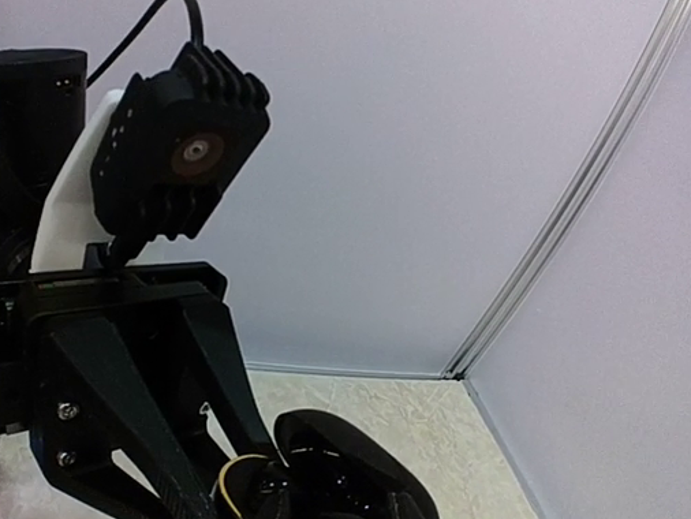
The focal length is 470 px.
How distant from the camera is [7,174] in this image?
0.150 metres

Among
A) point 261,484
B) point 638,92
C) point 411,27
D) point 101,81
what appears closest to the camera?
point 261,484

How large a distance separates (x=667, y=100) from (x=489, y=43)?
0.308 m

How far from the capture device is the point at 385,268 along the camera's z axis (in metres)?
0.663

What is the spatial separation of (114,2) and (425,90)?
355 mm

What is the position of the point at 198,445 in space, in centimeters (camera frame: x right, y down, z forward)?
(-5.2, 6.6, 15.1)

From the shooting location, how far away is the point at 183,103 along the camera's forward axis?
100 millimetres

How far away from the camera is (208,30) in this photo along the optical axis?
0.410 m

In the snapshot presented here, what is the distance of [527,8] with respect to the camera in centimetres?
48.8

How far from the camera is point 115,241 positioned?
137mm

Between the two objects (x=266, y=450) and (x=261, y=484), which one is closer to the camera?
(x=261, y=484)

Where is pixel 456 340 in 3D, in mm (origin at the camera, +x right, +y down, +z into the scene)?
(201, 146, 818)

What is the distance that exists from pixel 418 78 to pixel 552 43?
0.202 m

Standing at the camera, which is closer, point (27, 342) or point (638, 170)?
point (27, 342)

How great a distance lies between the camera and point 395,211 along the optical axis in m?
0.608

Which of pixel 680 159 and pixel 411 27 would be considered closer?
pixel 411 27

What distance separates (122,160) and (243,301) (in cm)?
52.2

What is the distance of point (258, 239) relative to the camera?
0.570 m

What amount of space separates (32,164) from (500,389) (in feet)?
2.537

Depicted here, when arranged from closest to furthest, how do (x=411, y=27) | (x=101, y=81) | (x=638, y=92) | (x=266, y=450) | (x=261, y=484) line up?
(x=261, y=484)
(x=266, y=450)
(x=101, y=81)
(x=411, y=27)
(x=638, y=92)

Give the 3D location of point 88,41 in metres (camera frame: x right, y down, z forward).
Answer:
(-0.250, -0.217, 0.376)

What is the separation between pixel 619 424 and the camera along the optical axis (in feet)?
1.810
